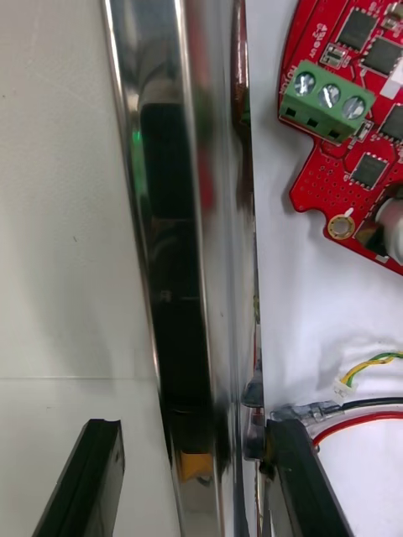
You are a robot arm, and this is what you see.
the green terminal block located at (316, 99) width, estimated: 0.6 inches
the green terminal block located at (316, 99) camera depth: 2.4 inches
